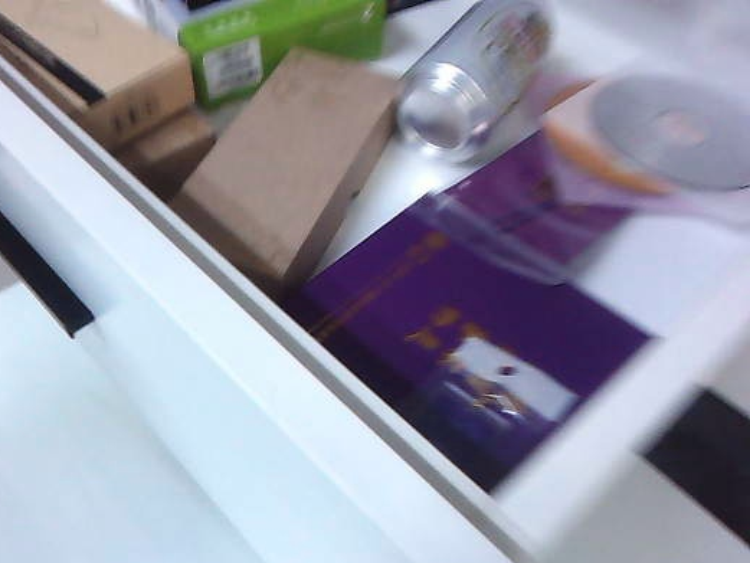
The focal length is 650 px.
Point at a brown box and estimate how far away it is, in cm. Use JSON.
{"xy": [268, 195], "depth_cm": 37.0}
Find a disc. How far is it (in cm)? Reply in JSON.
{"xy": [674, 125], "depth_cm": 39.4}
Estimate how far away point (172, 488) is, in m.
0.48
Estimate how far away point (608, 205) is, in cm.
39.4
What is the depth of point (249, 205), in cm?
36.6
